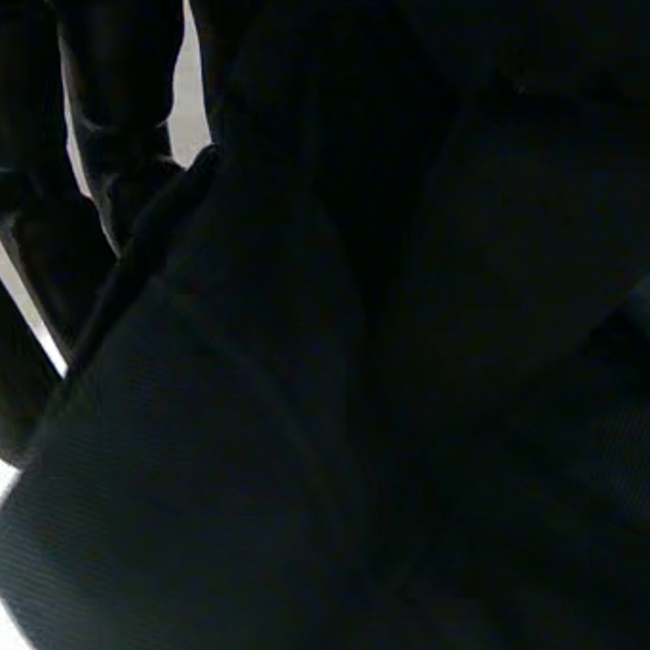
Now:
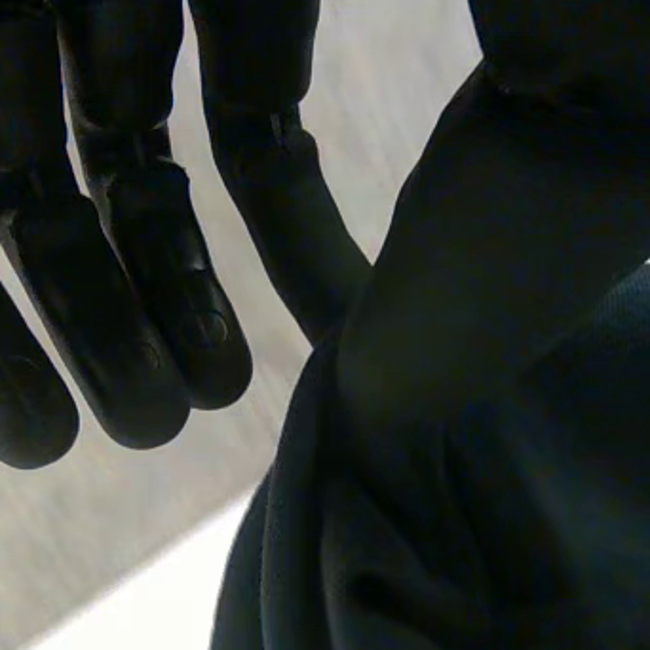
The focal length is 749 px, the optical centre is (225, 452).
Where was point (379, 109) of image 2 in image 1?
out of view
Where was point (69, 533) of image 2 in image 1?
out of view
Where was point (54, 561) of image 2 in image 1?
out of view
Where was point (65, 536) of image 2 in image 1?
out of view
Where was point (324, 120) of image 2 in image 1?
out of view
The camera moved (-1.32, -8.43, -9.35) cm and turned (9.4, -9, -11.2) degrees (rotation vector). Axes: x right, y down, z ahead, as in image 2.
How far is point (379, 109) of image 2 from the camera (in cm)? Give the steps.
Match in image 1: out of view, so can't triangulate
Depth ≈ 69.1 cm
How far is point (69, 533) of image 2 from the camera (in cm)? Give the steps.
Match in image 1: out of view, so can't triangulate
Depth ≈ 67.2 cm
